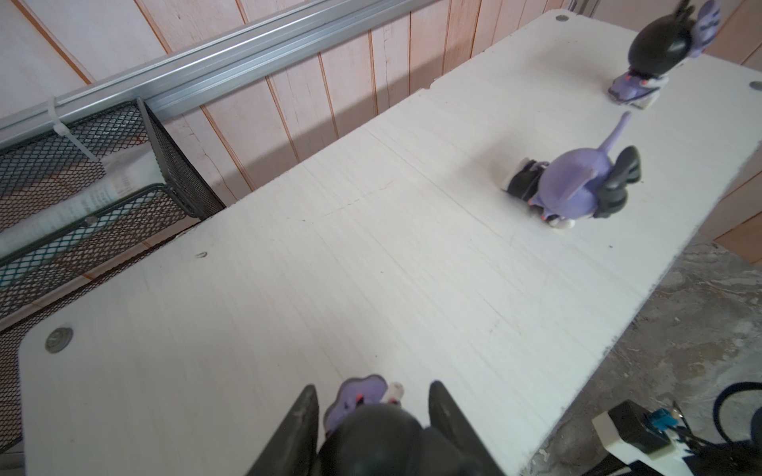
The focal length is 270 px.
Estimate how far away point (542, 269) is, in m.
0.138
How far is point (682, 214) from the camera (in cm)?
15.0
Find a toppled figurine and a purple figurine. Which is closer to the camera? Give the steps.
Toppled figurine: at (673, 40), depth ≈ 16.4 cm
Purple figurine: at (575, 185), depth ≈ 12.5 cm
Comparison: 12.5 < 16.4
Answer: purple figurine
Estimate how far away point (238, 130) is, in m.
0.294
